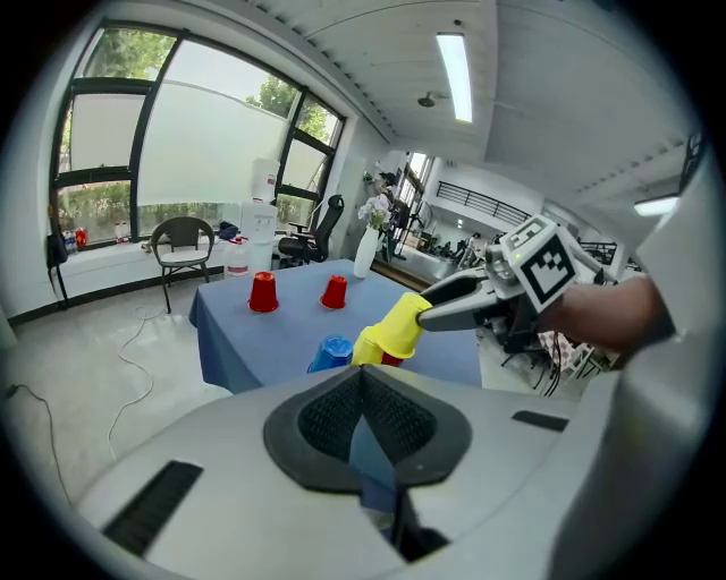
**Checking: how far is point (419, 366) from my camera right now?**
35.3 cm

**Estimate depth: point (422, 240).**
603.1 cm

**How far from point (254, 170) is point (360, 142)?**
207.3 cm

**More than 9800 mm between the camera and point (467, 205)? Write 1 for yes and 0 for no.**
0

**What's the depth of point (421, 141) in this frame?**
281.2 cm

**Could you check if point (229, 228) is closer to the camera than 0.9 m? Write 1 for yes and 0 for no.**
0

